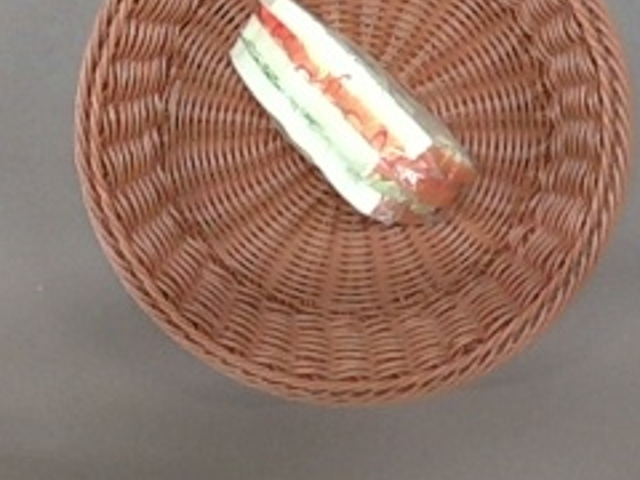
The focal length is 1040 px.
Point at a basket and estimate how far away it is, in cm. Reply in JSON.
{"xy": [166, 222], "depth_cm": 58.6}
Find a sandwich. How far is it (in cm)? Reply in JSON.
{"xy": [353, 108], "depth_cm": 48.8}
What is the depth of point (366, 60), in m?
0.510
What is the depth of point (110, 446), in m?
0.640
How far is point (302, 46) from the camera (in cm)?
52.4
